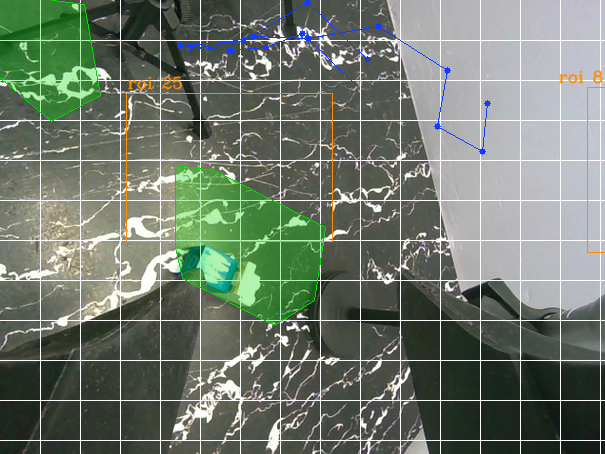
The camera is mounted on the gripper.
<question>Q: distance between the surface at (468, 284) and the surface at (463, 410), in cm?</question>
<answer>Looks like 68.0 cm.</answer>
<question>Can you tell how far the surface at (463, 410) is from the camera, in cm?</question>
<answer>Depth: 8.7 cm.</answer>
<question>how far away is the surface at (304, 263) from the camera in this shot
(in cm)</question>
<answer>The surface at (304, 263) sits about 44.9 cm away.</answer>
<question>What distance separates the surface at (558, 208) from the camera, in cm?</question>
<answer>It's roughly 56.5 cm from the lens.</answer>
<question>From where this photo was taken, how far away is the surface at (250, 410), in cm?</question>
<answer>Roughly 38.2 cm.</answer>
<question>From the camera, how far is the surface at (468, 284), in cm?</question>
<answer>70.4 cm, roughly.</answer>
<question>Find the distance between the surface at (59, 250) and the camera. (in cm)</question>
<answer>About 28.2 cm from the camera.</answer>
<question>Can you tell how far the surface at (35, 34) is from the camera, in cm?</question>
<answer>Close to 27.7 cm.</answer>
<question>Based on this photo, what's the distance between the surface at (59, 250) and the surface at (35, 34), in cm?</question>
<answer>About 16.4 cm apart.</answer>
